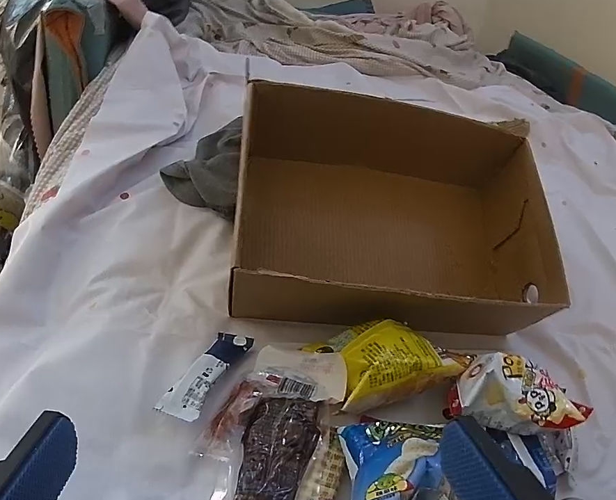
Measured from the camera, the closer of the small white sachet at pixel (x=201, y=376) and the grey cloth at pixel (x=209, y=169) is the small white sachet.
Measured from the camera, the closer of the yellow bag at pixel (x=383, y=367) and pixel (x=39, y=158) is the yellow bag at pixel (x=383, y=367).
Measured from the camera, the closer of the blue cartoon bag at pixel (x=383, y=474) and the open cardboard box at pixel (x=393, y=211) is the blue cartoon bag.
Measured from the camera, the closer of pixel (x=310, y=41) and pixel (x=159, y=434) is pixel (x=159, y=434).
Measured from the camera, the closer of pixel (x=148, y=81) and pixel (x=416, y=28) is pixel (x=148, y=81).
